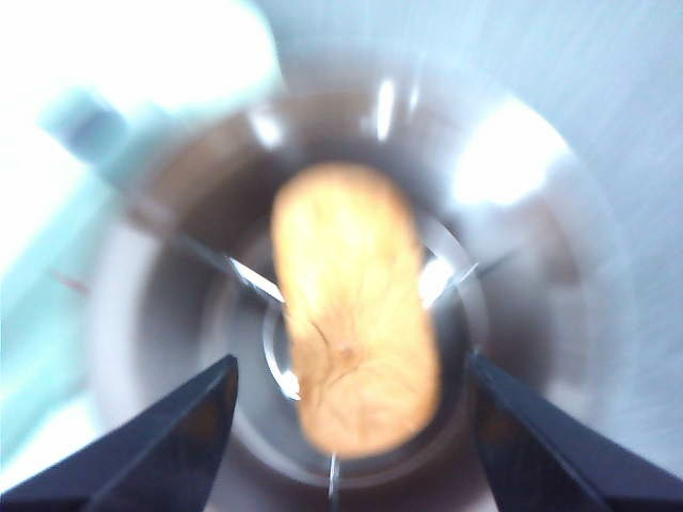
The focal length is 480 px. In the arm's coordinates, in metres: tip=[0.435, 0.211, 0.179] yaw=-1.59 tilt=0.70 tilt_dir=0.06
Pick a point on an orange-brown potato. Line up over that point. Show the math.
Orange-brown potato: pixel (358, 308)
Going straight down, the gripper lands at: (355, 374)
Offset right in the picture ≈ 0.001 m
Offset up in the picture ≈ 0.018 m
Picture right, in the arm's axes = (cos(yaw), sin(yaw)) = (cos(-1.59), sin(-1.59)) = (-0.019, -1.000)
Picture up, in the arm's axes = (-sin(yaw), cos(yaw)) = (1.000, -0.019)
Move = offset right × picture right + offset up × picture up = 0.001 × (-0.019, -1.000) + 0.018 × (1.000, -0.019) = (0.018, -0.001) m
New position = tip + move = (0.435, 0.211) + (0.018, -0.001) = (0.453, 0.210) m
Distance to move = √(0.018² + (-0.001)²) = 0.018 m
Lined up to begin with (within 0.02 m)? 0.018 < 0.02, so yes
